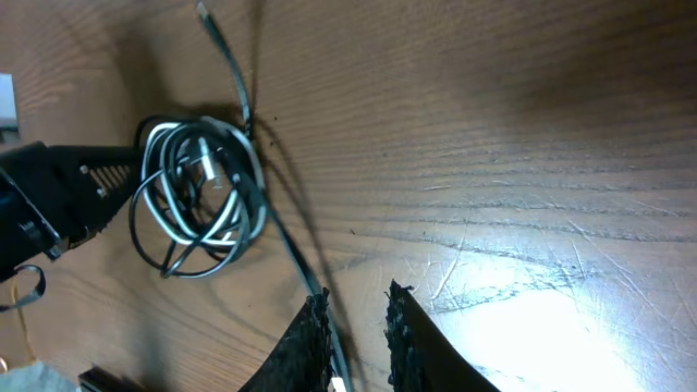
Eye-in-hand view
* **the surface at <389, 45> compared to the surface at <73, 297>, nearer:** surface at <389, 45>
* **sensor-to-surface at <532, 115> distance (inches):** 6.0
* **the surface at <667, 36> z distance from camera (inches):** 4.9
